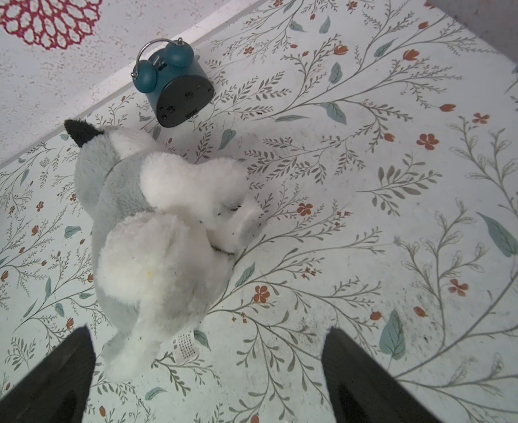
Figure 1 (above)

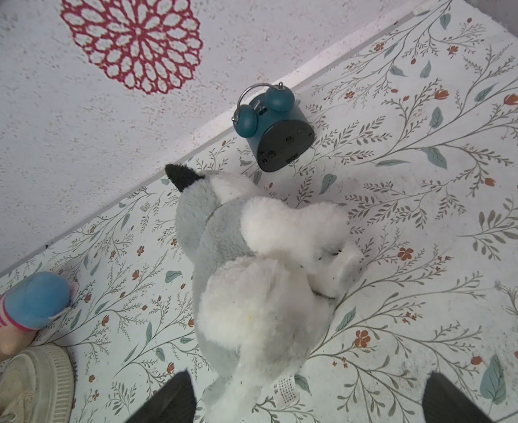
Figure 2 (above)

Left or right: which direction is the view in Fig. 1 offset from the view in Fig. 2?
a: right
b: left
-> a
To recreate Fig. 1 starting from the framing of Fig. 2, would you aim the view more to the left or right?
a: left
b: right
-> b
